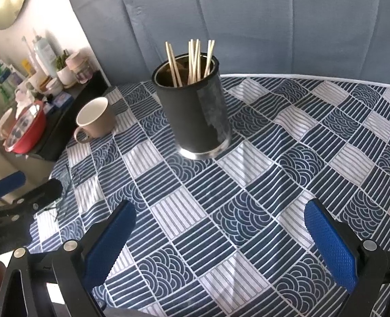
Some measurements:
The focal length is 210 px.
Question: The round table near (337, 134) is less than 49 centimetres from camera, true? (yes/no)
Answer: yes

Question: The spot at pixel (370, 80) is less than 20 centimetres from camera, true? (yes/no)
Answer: no

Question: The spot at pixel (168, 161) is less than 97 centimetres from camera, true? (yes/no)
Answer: yes

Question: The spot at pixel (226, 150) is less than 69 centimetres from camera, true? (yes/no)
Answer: yes

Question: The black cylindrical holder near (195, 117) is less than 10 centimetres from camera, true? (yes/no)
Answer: no

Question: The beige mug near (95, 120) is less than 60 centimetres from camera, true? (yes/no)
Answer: yes

